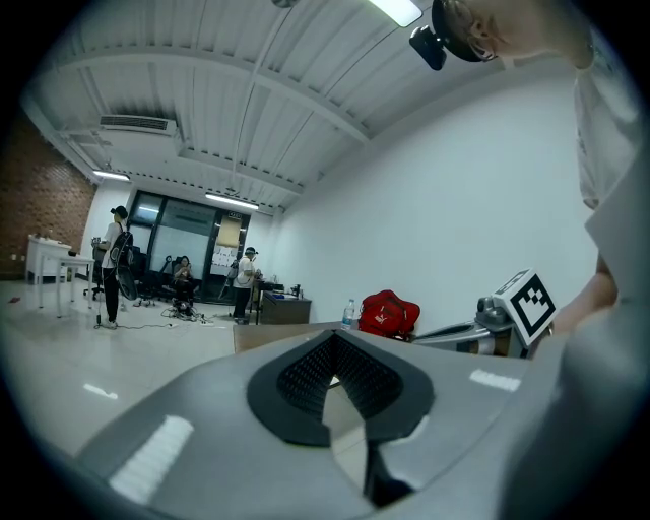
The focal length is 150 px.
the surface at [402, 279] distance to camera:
1.1 m
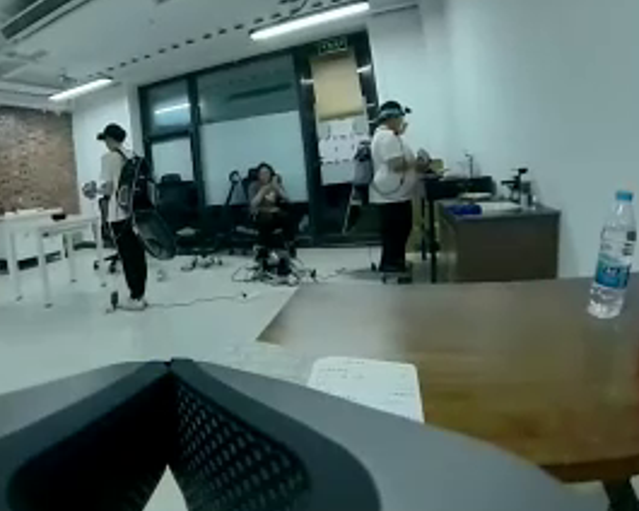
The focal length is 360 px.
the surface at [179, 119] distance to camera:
4.5 m
